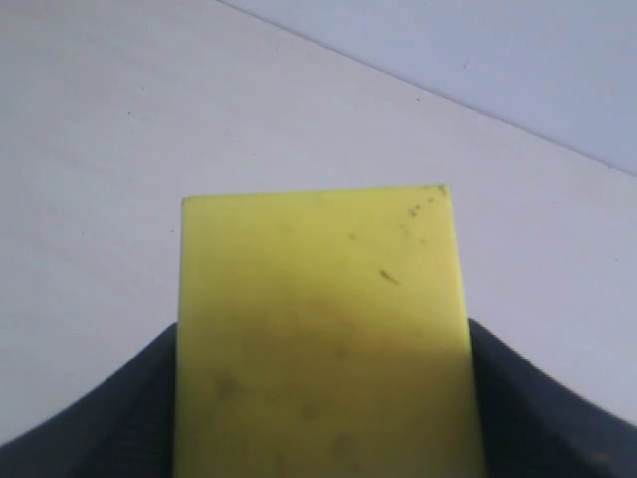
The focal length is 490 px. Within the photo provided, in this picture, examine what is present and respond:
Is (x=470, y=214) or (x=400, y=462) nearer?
(x=400, y=462)

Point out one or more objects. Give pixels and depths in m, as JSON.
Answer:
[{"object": "yellow cube", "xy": [323, 299], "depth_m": 0.097}]

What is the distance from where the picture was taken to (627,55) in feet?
1.10

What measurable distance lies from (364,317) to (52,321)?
0.35 meters

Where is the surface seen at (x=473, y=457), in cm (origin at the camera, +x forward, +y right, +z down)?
(9.0, 2.8, 4.3)

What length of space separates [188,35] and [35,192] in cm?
19.9

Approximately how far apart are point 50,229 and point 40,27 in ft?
0.67

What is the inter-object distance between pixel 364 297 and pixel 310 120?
36.5cm

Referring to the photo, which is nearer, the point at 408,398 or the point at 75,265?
the point at 408,398

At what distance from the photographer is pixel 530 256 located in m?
0.41

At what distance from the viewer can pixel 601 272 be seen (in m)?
0.41

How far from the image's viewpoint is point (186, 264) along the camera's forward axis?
100 mm

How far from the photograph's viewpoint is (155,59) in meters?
0.46

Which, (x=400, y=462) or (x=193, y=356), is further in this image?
(x=193, y=356)

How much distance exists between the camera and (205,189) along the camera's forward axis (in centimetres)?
41.6

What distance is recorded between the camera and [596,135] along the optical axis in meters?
0.42

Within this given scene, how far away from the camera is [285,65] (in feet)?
1.53

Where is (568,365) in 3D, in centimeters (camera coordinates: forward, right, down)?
(38.3, 19.5, 11.4)
